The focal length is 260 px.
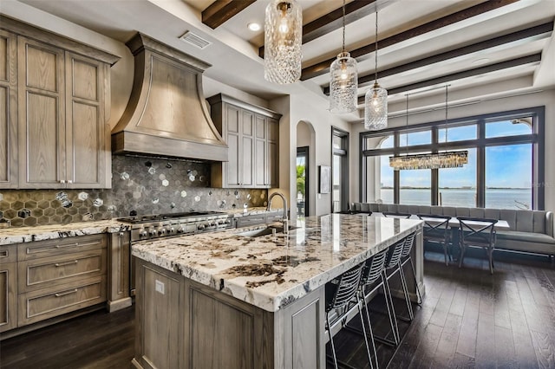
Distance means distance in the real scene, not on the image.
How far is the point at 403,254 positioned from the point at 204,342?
2178 millimetres

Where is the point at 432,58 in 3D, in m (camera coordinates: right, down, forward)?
(2.41, -1.96, 4.02)

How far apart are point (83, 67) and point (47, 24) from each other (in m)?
0.50

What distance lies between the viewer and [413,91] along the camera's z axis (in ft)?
17.1

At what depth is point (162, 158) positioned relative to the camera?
3738 millimetres

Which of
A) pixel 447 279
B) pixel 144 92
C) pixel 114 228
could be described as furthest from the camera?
pixel 447 279

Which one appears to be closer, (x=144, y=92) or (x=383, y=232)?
(x=383, y=232)

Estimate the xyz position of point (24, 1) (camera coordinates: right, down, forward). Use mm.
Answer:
(-2412, -1750, 2469)

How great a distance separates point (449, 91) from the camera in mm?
5555

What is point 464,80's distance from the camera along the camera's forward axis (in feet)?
15.6

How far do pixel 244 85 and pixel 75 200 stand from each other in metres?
3.08

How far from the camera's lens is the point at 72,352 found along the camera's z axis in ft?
6.74

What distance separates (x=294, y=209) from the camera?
16.5 feet

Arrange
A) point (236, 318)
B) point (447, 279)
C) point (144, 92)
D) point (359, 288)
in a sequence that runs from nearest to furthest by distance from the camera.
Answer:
point (236, 318)
point (359, 288)
point (144, 92)
point (447, 279)

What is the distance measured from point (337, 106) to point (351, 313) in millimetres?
2042

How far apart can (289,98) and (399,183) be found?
12.7 ft

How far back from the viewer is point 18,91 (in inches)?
94.7

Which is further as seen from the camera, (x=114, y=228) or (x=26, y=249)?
(x=114, y=228)

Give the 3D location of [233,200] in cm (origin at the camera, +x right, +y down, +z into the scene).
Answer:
(-82, 30, 484)

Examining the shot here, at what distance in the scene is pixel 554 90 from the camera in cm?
480

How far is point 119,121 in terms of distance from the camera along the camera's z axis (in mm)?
3074

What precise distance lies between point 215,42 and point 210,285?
3.09m
